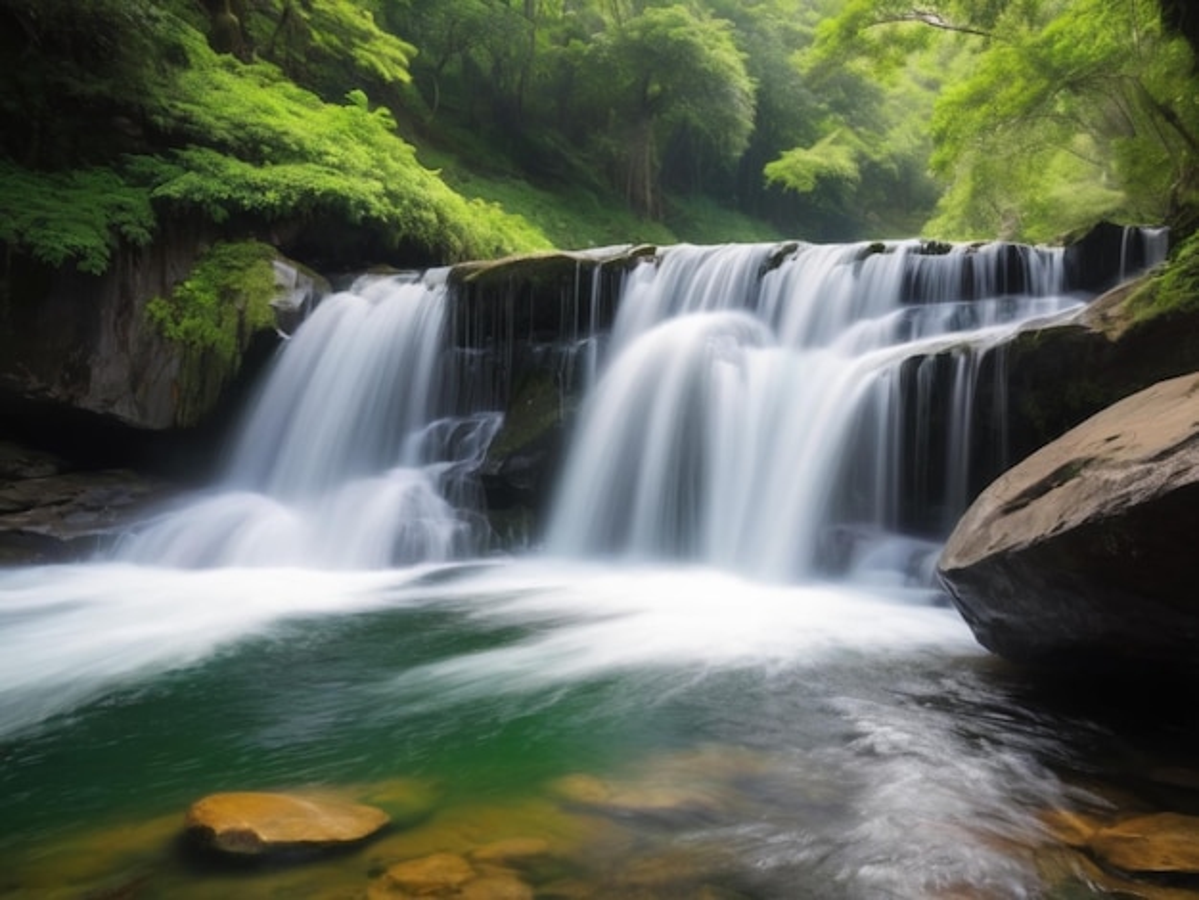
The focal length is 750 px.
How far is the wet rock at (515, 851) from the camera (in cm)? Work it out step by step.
Edge pixels: (469, 856), (551, 846)
Physical span ≈ 25.2 cm
Span in pixels = √((551 - 469)² + (856 - 846)²) = 83 px
Distance = focal length · physical span / span in pixels = 750 · 25.2 / 83 = 227.7 cm
